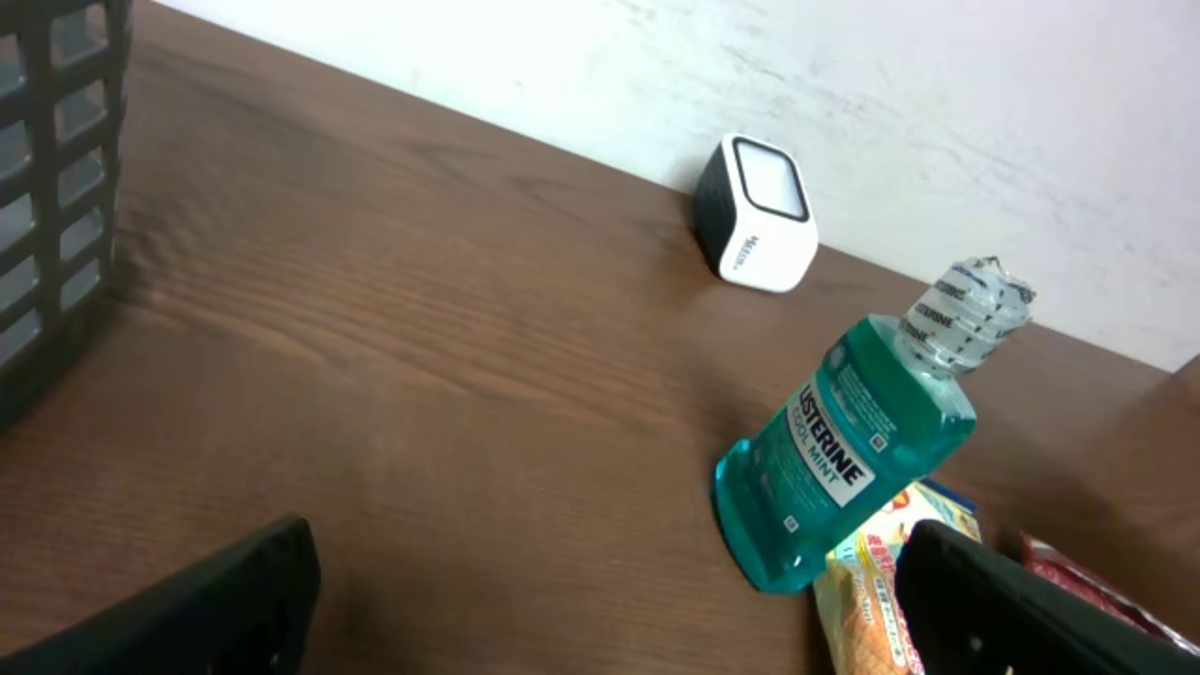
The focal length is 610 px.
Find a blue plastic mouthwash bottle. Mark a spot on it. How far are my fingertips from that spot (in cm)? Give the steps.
Where the fingertips would meet: at (598, 555), depth ≈ 9.5 cm
Blue plastic mouthwash bottle: at (876, 419), depth ≈ 24.2 cm
Ahead = object depth - fingertip depth = 24.2 - 9.5 = 14.7 cm
Right of the fingertips ≈ 10.9 cm
Down from the fingertips ≈ -0.2 cm
Distance = sqrt(ahead^2 + right^2 + down^2) = sqrt(14.7^2 + 10.9^2 + (-0.2)^2) = 18.3 cm
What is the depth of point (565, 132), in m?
0.59
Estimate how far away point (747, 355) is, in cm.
45.6
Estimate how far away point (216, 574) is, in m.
0.07
